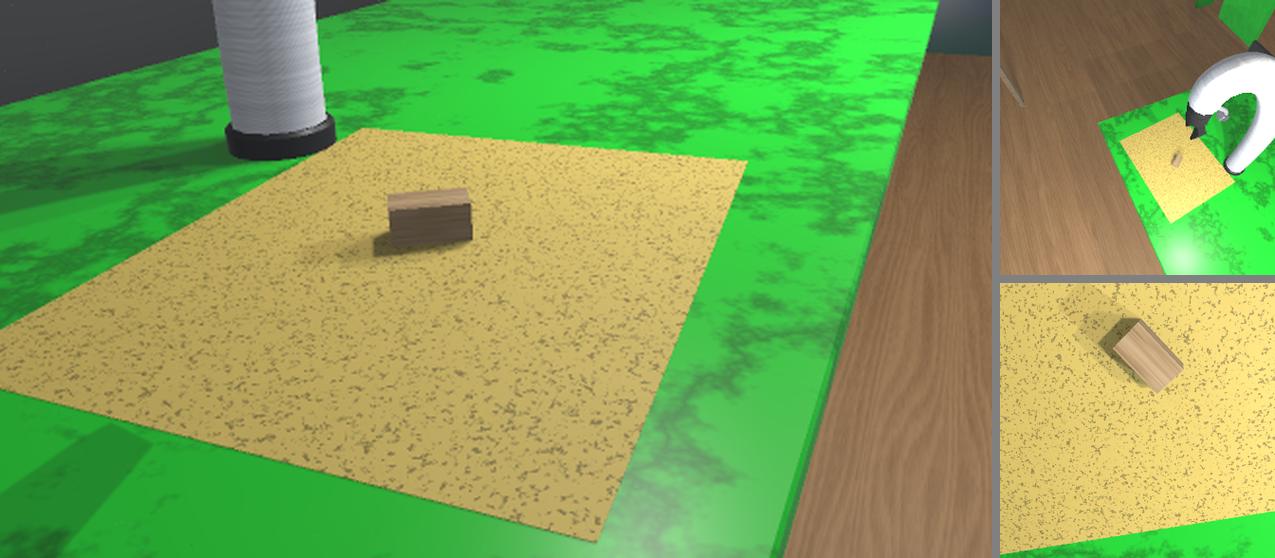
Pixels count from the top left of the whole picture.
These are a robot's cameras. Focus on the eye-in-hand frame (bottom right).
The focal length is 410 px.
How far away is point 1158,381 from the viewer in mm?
329

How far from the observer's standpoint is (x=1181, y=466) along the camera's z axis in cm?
37.8

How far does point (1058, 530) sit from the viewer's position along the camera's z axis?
413 millimetres

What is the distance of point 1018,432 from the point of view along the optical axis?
0.382m

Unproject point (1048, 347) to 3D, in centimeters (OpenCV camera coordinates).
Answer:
(-7.6, -6.1, 35.3)

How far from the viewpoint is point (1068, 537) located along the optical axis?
415mm

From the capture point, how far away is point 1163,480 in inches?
15.13

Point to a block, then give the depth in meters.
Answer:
(1149, 356), 0.324 meters

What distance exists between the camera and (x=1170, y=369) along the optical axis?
12.82 inches

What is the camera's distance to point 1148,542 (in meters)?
0.409
